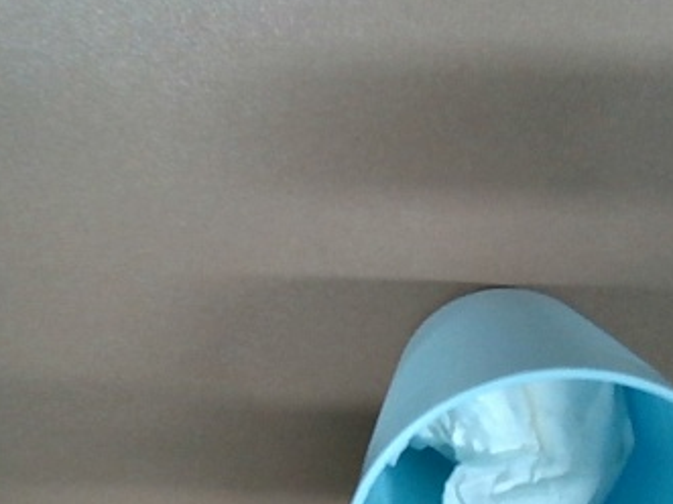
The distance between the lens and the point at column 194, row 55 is 198 mm.
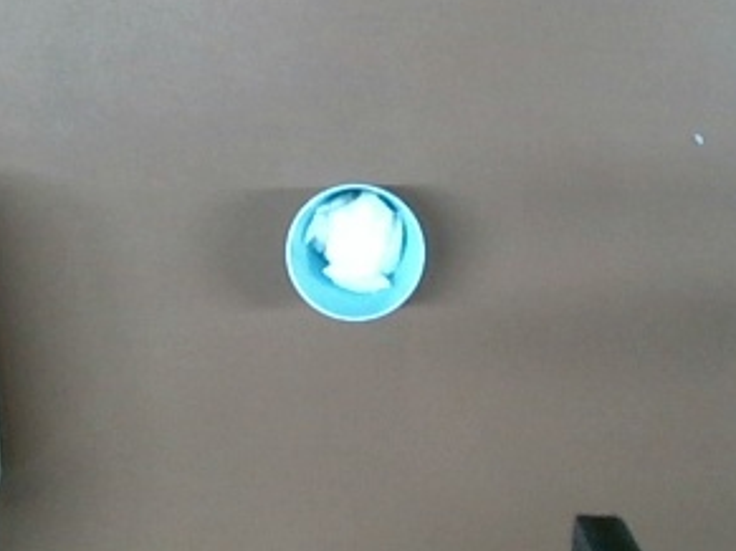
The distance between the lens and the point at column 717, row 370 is 639 mm.
